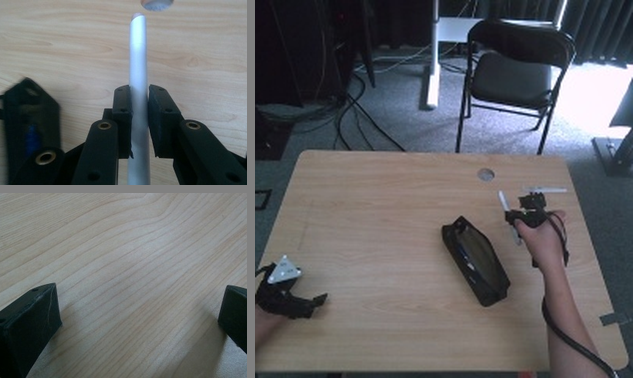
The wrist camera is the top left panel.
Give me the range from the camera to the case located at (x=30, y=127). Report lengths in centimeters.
13.5 centimeters from the camera.
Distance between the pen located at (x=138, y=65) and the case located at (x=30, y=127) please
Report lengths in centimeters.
I'd say 10.0 centimeters.
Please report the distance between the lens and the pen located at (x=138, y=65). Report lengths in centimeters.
Looks like 10.9 centimeters.
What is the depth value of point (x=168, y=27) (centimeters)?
Close to 22.8 centimeters.
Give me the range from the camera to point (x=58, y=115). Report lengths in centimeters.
I'd estimate 19.3 centimeters.
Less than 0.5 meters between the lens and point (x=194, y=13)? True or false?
true
